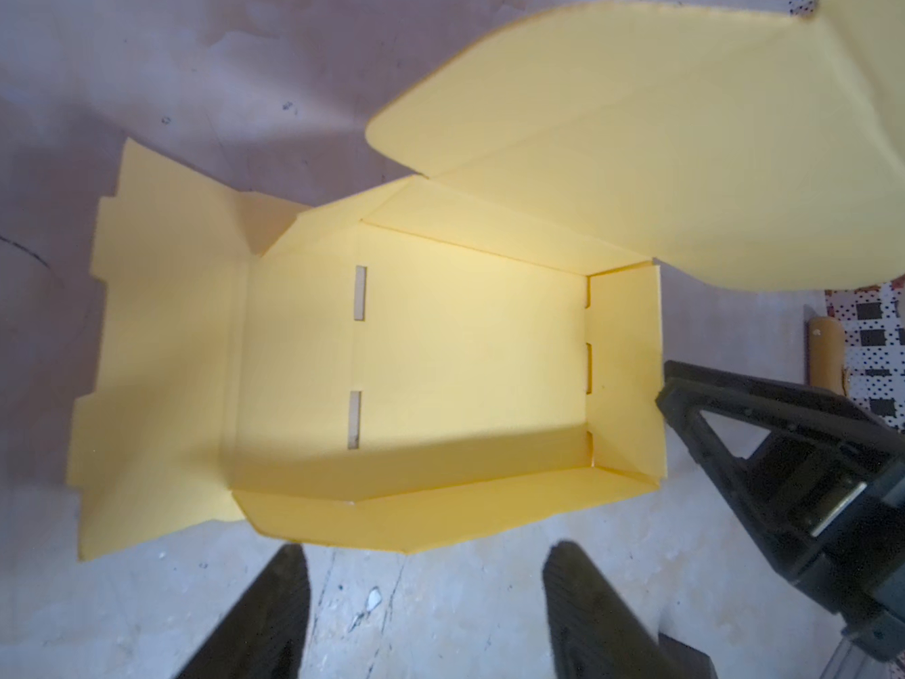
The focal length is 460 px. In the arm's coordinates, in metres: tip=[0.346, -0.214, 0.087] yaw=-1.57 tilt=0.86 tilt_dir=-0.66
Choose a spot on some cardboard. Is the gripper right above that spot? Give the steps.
Cardboard: at (380, 373)
Where the gripper would land: (310, 515)
Offset right in the picture ≈ 0.030 m
Offset up in the picture ≈ 0.043 m
Picture right, in the arm's axes = (cos(yaw), sin(yaw)) = (cos(-1.57), sin(-1.57)) = (0.001, -1.000)
Picture up, in the arm's axes = (-sin(yaw), cos(yaw)) = (1.000, 0.001)
Move = offset right × picture right + offset up × picture up = 0.030 × (0.001, -1.000) + 0.043 × (1.000, 0.001) = (0.043, -0.030) m
Target = tip + move = (0.346, -0.214) + (0.043, -0.030) = (0.389, -0.244) m
Length of the move = √(0.043² + (-0.030)²) = 0.052 m
Lined up (within 0.02 m)? 0.052 ≥ 0.02, so no
